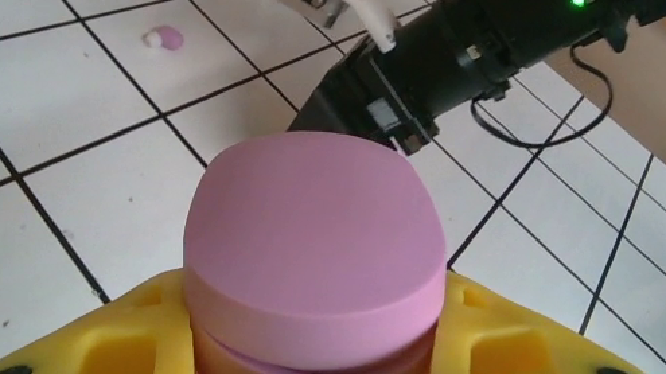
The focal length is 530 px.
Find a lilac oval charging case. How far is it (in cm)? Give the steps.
Position in the image: (315, 244)
Edges: (184, 248), (444, 255)
Size in the image = sqrt((444 - 184)**2 + (255 - 248)**2) = 260 px
Actual size ~ 3.6 cm
Distance from the camera = focal length * actual size / size in the image = 530 * 3.6 / 260 = 7.3 cm
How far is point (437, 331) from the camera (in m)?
0.070
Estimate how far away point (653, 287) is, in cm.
45.3
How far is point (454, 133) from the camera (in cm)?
48.1
